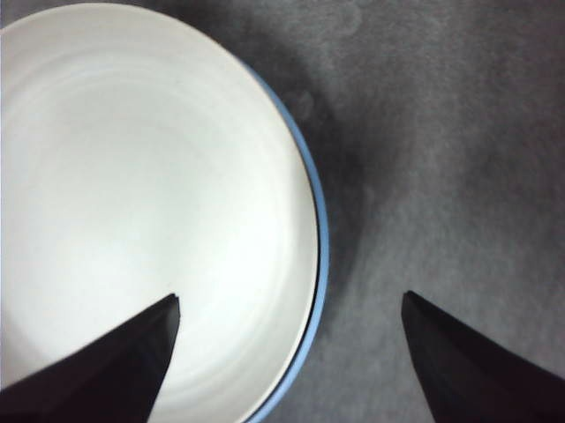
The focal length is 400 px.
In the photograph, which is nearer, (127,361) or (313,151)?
(127,361)

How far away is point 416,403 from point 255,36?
0.606 feet

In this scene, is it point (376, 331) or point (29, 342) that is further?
point (29, 342)

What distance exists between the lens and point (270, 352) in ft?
0.586

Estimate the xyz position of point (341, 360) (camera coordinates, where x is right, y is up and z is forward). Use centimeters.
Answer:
(2.4, -7.0, 18.4)

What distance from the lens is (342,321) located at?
0.184 m

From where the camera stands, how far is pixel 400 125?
0.177 meters

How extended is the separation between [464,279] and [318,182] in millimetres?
76

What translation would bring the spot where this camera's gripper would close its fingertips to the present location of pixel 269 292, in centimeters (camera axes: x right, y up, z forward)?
(-1.0, -0.8, 6.1)

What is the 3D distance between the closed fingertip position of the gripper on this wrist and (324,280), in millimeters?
39

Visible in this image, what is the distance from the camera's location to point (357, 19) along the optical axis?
0.181 m

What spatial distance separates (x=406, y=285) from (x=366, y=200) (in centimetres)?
4.1

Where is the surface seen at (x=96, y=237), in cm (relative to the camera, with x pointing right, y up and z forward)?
(-10.2, -1.4, 21.2)

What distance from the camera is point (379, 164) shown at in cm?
17.9

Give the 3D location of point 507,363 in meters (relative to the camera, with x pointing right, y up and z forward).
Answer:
(0.044, -0.031, 0.080)

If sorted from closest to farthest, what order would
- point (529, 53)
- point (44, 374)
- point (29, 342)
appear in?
point (44, 374)
point (529, 53)
point (29, 342)

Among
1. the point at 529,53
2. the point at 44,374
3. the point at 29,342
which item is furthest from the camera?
the point at 29,342

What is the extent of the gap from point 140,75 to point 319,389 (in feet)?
0.572

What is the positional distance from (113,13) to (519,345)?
224 millimetres

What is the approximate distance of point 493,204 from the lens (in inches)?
6.58

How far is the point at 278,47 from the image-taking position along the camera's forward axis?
0.625 feet

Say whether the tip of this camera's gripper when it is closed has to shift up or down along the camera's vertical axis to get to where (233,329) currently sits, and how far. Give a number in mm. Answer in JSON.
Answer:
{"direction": "down", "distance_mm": 28}

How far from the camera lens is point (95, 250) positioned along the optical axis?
21.3cm

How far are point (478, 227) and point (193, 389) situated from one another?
15.2 centimetres

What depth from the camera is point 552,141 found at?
161 millimetres

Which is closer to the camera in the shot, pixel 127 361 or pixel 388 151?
pixel 127 361

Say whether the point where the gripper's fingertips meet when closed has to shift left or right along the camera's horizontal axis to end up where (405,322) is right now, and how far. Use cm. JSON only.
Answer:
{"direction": "right", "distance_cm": 3.3}
